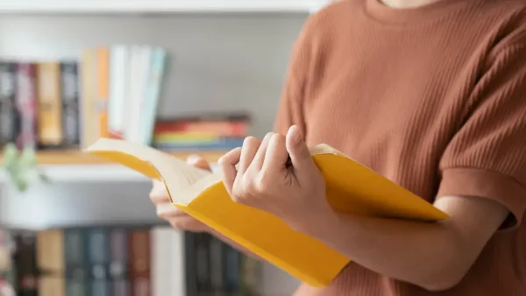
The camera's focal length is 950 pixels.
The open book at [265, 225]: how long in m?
Approximately 0.310 m
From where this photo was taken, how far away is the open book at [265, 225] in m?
Approximately 0.835 m
